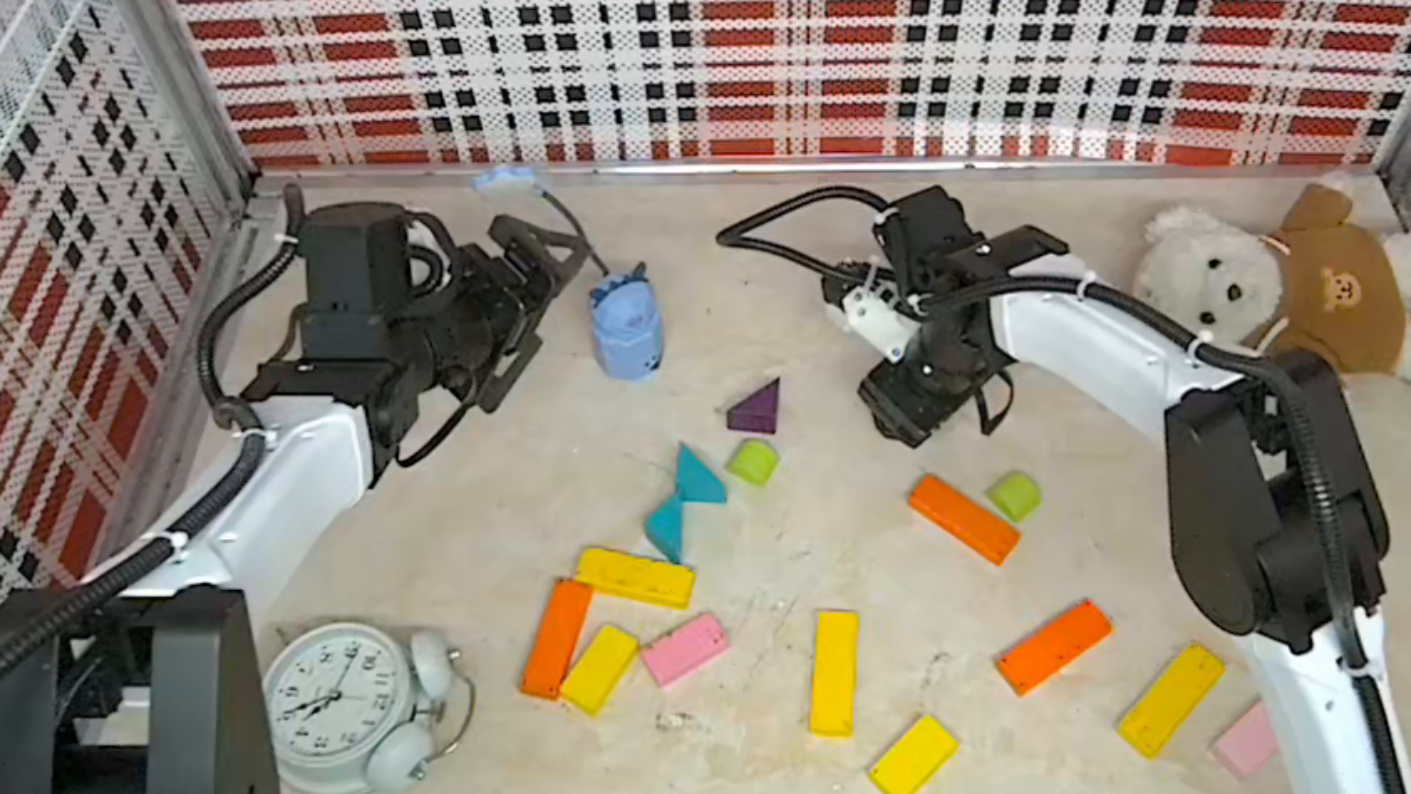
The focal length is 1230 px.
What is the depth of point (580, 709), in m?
0.890
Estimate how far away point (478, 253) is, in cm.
81.3
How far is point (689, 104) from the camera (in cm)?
124.3
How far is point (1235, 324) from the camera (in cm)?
103.3
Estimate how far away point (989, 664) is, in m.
0.912
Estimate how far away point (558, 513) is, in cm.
99.4
